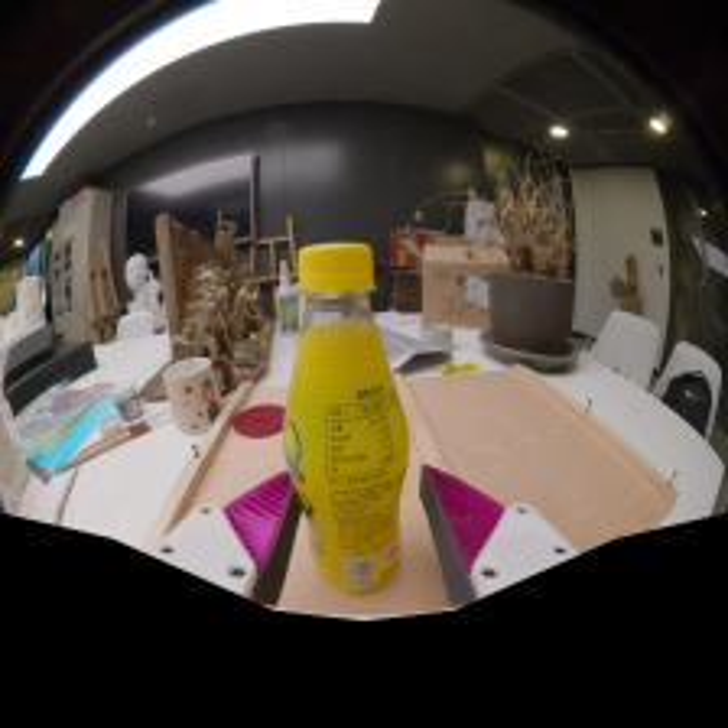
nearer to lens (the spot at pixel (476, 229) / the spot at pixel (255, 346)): the spot at pixel (255, 346)
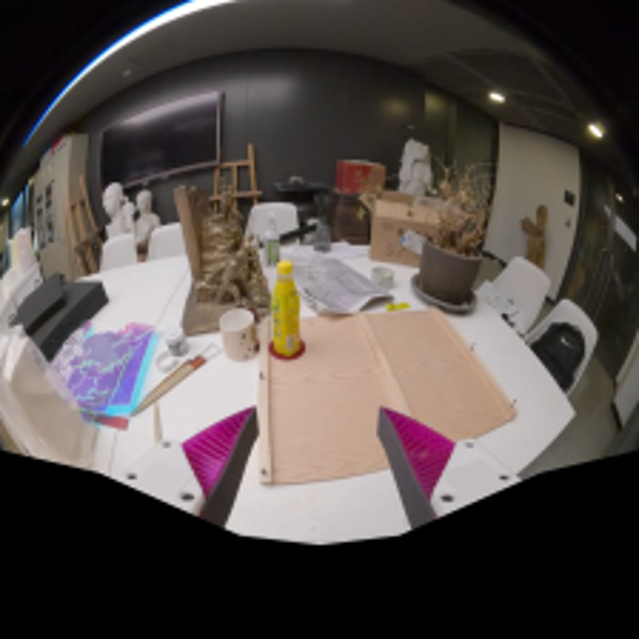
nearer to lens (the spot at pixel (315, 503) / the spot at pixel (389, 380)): the spot at pixel (315, 503)
